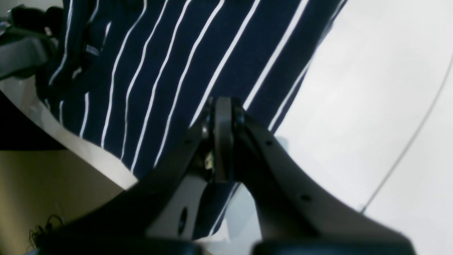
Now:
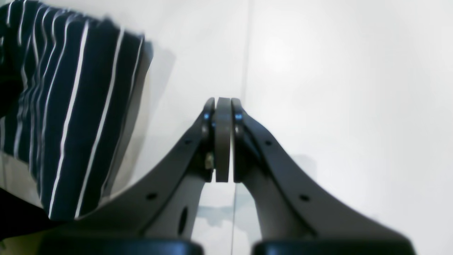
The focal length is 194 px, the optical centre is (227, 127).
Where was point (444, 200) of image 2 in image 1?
out of view
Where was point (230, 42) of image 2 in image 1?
[412, 75]
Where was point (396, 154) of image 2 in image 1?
out of view
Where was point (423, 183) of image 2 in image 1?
out of view
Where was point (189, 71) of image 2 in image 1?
[332, 88]
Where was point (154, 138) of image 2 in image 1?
hidden
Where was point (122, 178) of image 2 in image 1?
hidden
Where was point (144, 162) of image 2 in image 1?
hidden
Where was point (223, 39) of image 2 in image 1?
[403, 66]
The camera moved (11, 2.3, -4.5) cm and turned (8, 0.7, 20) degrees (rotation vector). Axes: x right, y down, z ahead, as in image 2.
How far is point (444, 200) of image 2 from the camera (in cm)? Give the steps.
Match in image 1: out of view, so can't triangulate
Depth by eye ≈ 15.2 cm
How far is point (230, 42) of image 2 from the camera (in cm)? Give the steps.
Match in image 1: (412, 75)
Lens distortion: small
Corrected for the turn = (412, 75) rotated by (-8, -0.7, -20) degrees = (376, 47)
Parallax in x = 376 − 230 = 146 px
Pixels from centre = 376 − 227 = 149 px
Depth = (focal length × move right − pixels from centre × move ahead) ÷ parallax = (194 × 11 − 149 × (-4.5)) ÷ 146 = (2134 − (-670.5)) ÷ 146 = 2804.5 ÷ 146 = 19.2 cm
